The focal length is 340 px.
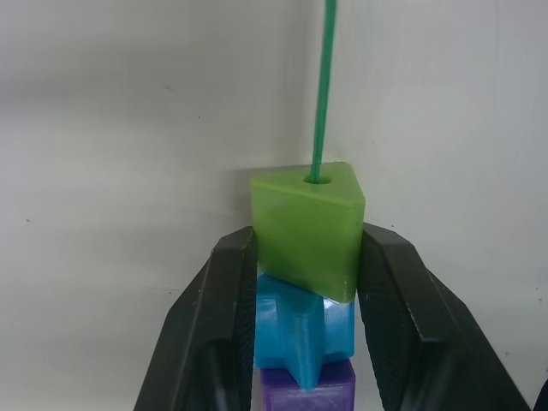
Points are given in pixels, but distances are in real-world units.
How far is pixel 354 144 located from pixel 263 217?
1.39 inches

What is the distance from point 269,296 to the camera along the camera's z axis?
9.7 cm

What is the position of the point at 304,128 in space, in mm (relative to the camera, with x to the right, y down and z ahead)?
(9, -23, 100)

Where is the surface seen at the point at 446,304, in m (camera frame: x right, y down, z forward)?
(0.033, 0.019, 0.063)

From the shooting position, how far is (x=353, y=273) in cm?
8.8

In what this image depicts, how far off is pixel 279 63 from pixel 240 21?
0.049 ft

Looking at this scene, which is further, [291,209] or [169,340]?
[291,209]

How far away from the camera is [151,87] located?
0.097 m

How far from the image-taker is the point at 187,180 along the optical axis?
10.7 cm

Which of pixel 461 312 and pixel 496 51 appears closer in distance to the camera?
pixel 461 312

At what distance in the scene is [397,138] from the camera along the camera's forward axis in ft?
0.325

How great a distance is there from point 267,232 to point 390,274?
0.114 feet

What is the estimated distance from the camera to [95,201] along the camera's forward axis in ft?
0.358

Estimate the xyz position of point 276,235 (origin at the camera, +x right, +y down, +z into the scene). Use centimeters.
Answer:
(0.1, 0.8, 9.0)

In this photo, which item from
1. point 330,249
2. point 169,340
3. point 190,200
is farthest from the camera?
point 190,200

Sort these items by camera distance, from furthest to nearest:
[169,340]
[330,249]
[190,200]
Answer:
[190,200]
[330,249]
[169,340]

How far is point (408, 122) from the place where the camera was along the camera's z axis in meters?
0.098

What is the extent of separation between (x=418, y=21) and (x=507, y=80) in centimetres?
3.2

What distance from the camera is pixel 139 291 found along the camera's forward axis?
12.1 cm

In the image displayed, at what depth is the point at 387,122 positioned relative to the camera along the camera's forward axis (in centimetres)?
9.7

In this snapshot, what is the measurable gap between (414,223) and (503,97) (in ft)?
0.145

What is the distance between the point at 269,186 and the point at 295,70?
34 mm
